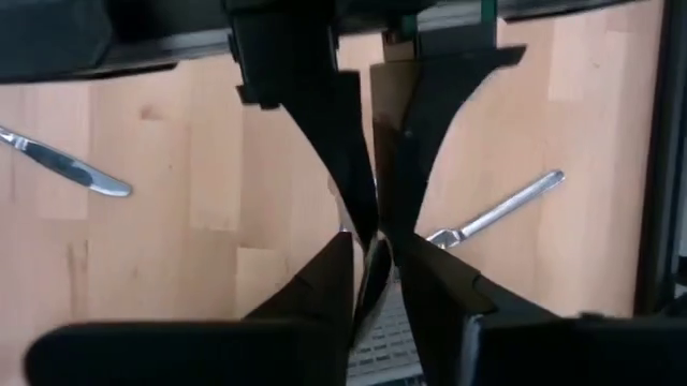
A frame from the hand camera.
Where is the knife at <60, 162> left-right relative to the gripper fingers, and how far? Use centimetres. Just the number. Positive means right.
Answer:
-26.9
How far ahead along the tool axis is the knife at <60, 162> from the TCP? Use centimetres. Just the number.
Answer:
21.0
